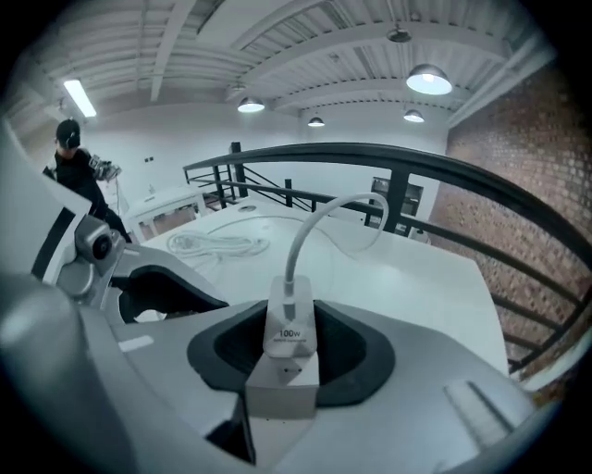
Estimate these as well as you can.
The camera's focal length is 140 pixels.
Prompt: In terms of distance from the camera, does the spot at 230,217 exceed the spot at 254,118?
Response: Nope

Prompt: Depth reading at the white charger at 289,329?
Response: 0.09 m

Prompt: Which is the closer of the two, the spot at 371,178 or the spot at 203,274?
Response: The spot at 203,274

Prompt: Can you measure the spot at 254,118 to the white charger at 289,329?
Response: 5.19 m

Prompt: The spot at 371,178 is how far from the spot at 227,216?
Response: 4.99 m

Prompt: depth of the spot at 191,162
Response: 2.90 m

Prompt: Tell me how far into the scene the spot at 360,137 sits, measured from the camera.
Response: 4.00 m

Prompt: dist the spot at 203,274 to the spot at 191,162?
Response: 4.12 m

